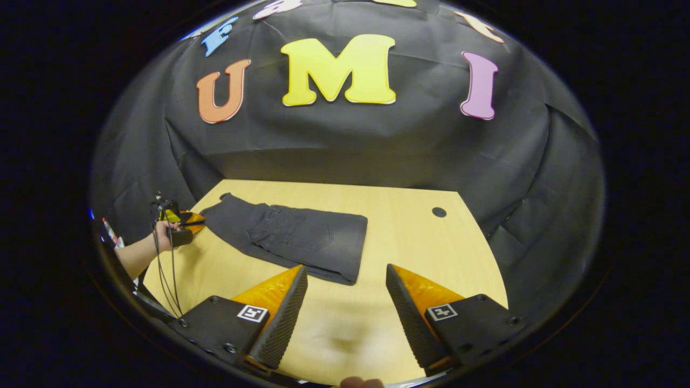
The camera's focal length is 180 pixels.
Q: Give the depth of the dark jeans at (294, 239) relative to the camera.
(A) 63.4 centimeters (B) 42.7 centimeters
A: B
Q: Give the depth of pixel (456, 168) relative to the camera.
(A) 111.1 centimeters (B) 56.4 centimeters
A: B
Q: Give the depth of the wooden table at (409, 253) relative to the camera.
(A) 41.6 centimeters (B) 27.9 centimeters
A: A
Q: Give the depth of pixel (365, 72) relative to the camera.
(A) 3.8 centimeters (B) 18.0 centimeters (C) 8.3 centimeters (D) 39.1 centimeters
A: D
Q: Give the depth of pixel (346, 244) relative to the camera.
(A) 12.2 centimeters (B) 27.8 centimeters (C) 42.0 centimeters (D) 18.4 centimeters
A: C
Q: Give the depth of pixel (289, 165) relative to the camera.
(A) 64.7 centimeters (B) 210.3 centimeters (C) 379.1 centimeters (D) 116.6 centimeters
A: A
